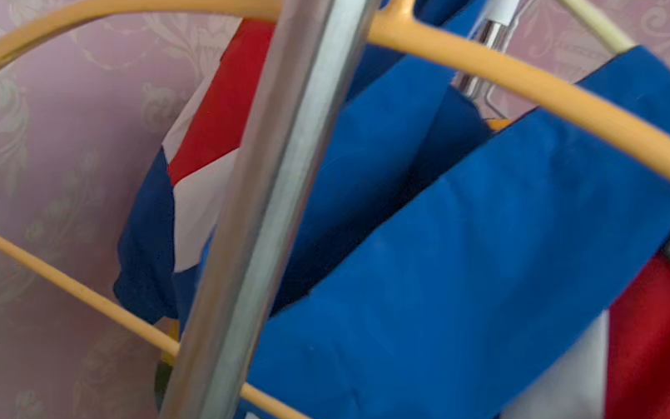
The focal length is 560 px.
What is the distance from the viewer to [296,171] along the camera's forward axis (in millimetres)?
125

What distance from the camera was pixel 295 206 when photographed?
0.128 metres

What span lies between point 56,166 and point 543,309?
43.4 centimetres

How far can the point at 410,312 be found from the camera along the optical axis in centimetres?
24.6

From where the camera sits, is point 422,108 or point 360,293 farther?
point 422,108

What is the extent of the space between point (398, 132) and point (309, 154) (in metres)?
0.177

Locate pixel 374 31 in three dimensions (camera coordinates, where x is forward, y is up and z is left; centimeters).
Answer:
(12.9, 3.8, -0.8)

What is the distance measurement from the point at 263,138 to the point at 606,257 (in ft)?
0.591

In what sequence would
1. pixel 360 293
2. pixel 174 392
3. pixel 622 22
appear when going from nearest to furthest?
1. pixel 174 392
2. pixel 360 293
3. pixel 622 22

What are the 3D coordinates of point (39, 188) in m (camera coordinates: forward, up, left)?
(0.495, 0.018, 0.281)

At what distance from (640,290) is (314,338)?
143mm

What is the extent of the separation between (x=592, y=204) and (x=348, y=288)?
0.107m

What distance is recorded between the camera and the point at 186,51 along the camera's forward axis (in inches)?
21.49

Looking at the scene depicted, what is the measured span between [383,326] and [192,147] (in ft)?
0.633

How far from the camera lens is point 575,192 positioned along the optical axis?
0.837 feet

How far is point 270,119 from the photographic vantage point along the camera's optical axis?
0.401 ft

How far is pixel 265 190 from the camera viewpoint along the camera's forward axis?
125 millimetres

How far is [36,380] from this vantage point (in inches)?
23.31

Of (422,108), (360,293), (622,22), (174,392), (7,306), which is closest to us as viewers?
(174,392)

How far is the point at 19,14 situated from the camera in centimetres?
41.8

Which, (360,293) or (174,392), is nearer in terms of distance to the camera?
(174,392)

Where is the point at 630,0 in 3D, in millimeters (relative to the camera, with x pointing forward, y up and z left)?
(681, 218, -322)
